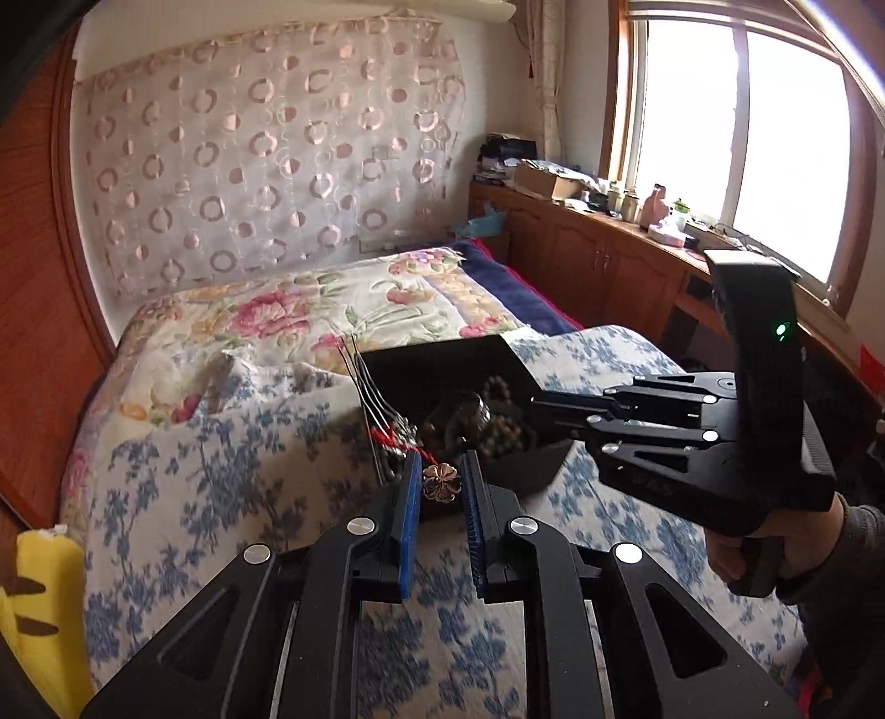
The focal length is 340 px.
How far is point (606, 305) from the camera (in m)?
1.393
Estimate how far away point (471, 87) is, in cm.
153.9
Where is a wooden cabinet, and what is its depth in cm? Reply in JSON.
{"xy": [598, 255], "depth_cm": 134.2}
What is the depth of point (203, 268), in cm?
151.3
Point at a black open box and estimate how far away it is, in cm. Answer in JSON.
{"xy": [443, 360], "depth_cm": 28.3}
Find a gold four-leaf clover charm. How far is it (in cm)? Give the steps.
Location: (441, 483)
Opposite edges: (441, 463), (441, 503)
Size in pixels = 503 - 463 = 40 px
Real size ~ 1.5 cm
Depth = focal length * real size / size in pixels = 340 * 1.5 / 40 = 12.8 cm
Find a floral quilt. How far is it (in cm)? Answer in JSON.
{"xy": [310, 310], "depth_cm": 98.8}
